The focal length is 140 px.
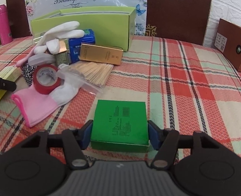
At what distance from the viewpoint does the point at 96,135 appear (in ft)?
0.396

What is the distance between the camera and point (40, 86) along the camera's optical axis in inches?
7.31

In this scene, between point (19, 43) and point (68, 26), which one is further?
point (19, 43)

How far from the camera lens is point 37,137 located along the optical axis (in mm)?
77

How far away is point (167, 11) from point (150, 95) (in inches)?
12.22

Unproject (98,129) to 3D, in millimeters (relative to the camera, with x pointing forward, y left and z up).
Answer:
(127, 20, -29)

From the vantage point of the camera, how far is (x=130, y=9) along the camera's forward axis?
36.2 cm

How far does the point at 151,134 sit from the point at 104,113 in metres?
0.052

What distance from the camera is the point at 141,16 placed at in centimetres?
37.9

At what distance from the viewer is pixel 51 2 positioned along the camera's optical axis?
0.371 metres

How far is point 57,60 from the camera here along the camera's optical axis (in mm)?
215

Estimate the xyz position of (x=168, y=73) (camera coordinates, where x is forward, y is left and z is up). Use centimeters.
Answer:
(25.6, -9.4, 4.6)

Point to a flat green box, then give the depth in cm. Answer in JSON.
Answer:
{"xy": [120, 121], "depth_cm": 13.3}

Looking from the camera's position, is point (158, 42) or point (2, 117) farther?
point (158, 42)

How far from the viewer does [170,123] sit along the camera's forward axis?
17.3 cm

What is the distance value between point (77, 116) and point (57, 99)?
1.65 inches

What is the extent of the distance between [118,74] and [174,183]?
22.1cm

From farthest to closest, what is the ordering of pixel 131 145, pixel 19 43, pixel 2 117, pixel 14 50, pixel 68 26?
pixel 19 43
pixel 14 50
pixel 68 26
pixel 2 117
pixel 131 145
